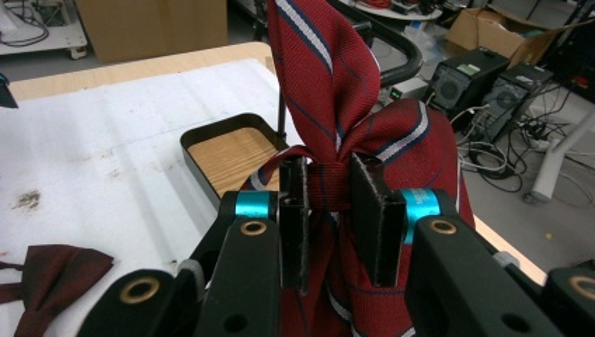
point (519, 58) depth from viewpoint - 1.971 m
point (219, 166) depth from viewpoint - 0.331 m
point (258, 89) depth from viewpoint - 0.464 m
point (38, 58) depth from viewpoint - 1.585 m
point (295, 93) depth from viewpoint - 0.088 m
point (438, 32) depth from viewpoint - 2.525 m
